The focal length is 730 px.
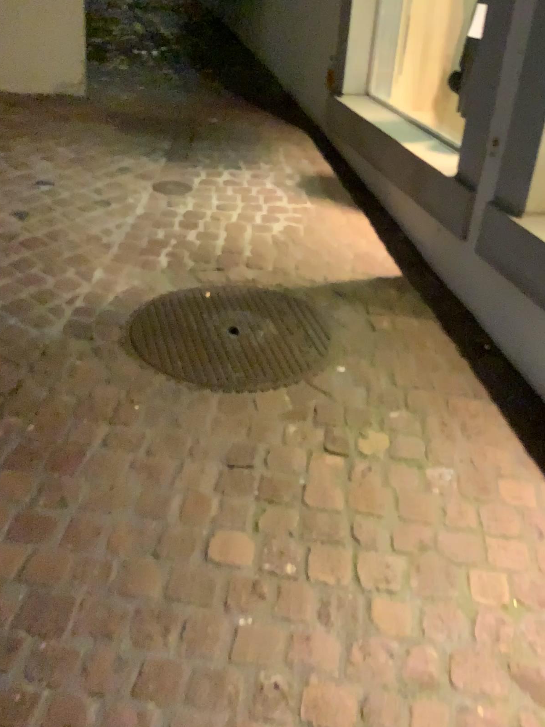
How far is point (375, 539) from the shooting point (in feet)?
5.47

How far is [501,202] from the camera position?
7.80 ft

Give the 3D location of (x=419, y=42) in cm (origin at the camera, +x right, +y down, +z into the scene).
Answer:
(80, -174, 398)

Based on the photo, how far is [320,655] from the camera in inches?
55.1

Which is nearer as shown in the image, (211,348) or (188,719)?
(188,719)

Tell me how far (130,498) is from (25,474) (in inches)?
10.9

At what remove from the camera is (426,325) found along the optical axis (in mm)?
2524

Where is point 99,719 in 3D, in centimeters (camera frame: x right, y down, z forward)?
(-30, 62, 127)

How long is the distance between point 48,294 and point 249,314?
703mm

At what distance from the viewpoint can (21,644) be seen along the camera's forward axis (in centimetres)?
138

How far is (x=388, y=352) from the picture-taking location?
2361mm

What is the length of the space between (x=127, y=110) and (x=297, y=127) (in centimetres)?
106

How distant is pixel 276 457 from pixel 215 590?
1.50ft

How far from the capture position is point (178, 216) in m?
3.20

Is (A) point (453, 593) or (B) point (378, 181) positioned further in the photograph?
(B) point (378, 181)

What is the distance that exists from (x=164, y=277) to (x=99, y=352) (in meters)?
0.56

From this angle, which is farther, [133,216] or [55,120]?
[55,120]

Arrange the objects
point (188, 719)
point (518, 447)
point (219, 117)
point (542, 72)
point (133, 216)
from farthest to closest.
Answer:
1. point (219, 117)
2. point (133, 216)
3. point (542, 72)
4. point (518, 447)
5. point (188, 719)

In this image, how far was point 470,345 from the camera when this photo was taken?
2.42 metres

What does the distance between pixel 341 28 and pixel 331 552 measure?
3.18m

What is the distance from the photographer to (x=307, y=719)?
129 cm

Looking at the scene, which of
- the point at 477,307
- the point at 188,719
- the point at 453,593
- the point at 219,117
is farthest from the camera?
the point at 219,117

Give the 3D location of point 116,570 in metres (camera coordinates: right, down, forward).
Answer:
(-0.33, 0.44, 1.55)
